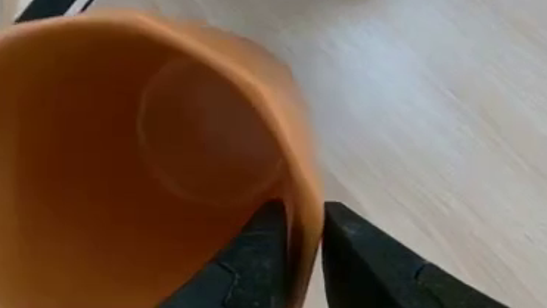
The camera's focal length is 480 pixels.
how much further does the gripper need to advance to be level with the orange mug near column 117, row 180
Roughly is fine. 4cm.
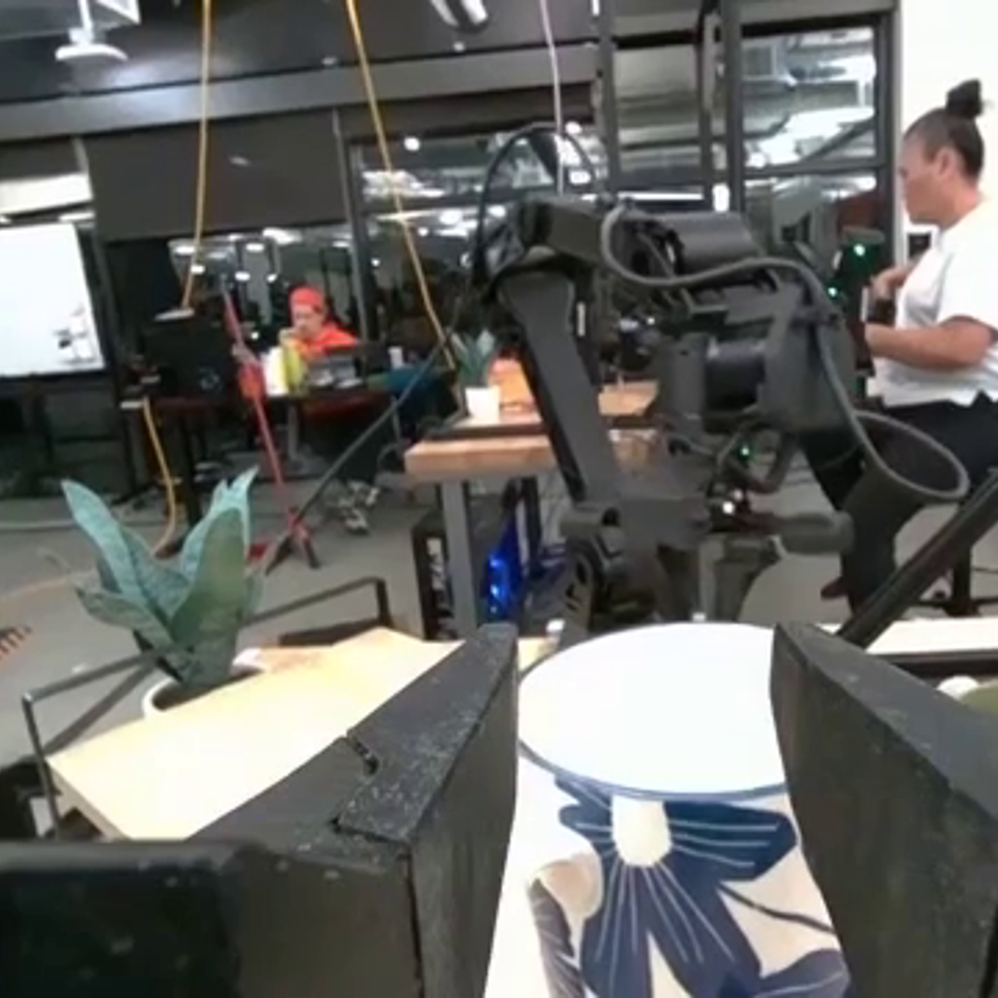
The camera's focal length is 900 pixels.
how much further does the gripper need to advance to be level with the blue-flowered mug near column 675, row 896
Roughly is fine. 3cm.
